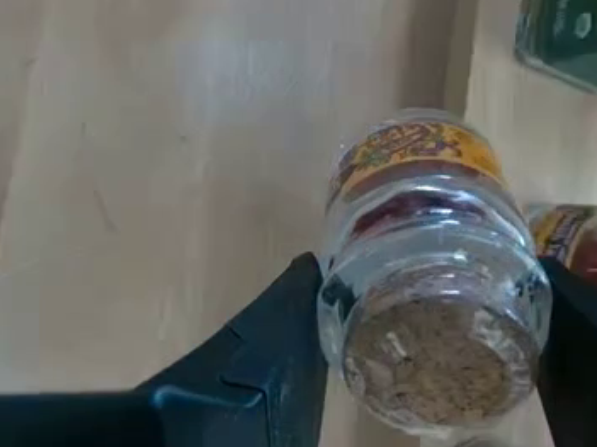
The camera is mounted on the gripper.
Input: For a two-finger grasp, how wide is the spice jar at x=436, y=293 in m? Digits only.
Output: 0.035
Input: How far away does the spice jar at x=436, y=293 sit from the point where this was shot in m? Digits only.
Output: 0.079
